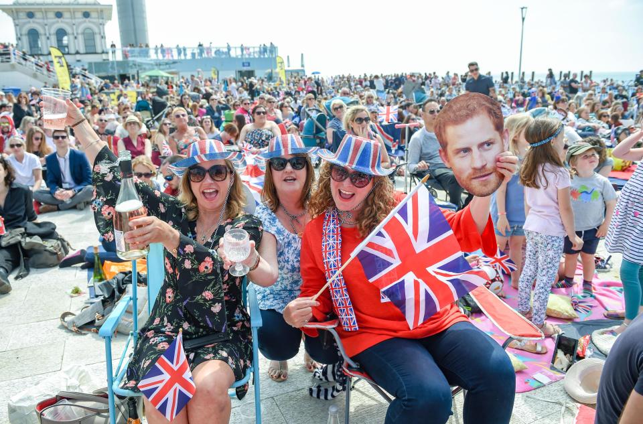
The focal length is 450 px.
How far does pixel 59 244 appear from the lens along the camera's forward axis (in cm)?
542

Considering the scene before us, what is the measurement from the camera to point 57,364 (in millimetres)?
3463

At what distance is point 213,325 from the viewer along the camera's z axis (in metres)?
2.34

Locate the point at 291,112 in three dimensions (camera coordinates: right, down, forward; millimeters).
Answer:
(-972, -3183, 14484)

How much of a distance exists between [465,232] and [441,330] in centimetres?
52

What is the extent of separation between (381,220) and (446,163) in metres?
0.47

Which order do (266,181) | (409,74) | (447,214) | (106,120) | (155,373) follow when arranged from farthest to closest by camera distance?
1. (409,74)
2. (106,120)
3. (266,181)
4. (447,214)
5. (155,373)

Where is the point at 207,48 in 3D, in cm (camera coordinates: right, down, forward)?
(-1147, -1651, 4588)

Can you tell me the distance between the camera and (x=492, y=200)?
4602 mm

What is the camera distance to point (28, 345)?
3.72m

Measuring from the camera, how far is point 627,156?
12.7ft

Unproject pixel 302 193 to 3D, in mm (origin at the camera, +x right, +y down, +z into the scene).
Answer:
(-129, -127, 3076)

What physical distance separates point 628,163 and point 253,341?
9238mm

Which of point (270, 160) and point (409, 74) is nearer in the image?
point (270, 160)

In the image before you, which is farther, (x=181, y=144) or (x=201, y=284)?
(x=181, y=144)

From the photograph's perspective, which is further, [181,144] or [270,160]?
[181,144]

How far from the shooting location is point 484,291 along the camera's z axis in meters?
2.81

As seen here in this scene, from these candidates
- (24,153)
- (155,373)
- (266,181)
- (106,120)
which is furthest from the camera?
(106,120)

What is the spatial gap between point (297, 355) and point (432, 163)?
3.96 meters

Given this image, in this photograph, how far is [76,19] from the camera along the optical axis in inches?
2435

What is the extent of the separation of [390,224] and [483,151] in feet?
1.83

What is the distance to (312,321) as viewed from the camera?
8.14 feet

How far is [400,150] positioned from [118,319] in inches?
335
